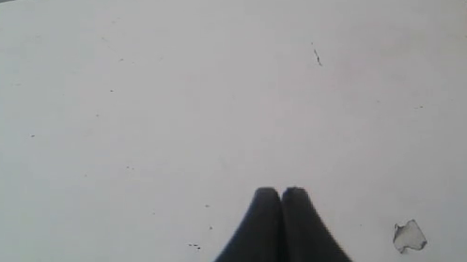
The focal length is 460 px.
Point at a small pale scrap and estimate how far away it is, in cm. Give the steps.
Pixel: (410, 237)
Edge pixels: (392, 241), (422, 233)
Span in pixels = √((422 − 392)² + (241 − 233)²) = 31 px
True span ≈ 2.0 cm
Distance from the camera = focal length × true span / span in pixels = 460 × 2.0 / 31 = 29.7 cm
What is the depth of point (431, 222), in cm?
30.0
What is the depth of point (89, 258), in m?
0.309
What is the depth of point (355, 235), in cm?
29.9
